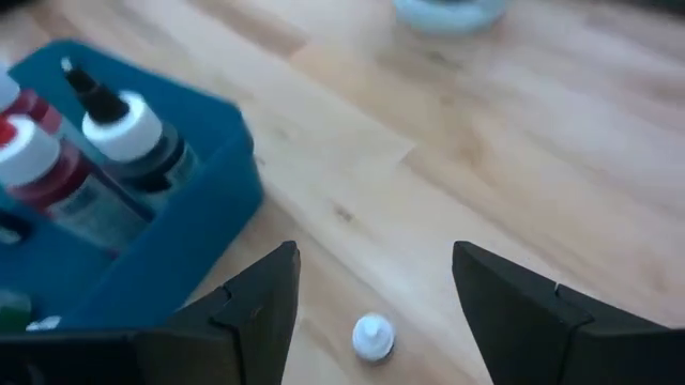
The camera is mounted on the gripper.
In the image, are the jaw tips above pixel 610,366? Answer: Yes.
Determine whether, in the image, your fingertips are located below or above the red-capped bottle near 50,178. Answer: In the image, the fingertips are below the red-capped bottle near 50,178.
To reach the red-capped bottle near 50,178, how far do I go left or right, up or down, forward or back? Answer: 5.5 inches left, 0.3 inches up and 2.0 inches forward in the gripper frame.
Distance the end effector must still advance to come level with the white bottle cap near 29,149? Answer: 1.8 inches in the pointing direction.
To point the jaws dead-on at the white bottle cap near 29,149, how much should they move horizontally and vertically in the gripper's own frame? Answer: You'd go 5.6 inches left and 0.9 inches up.
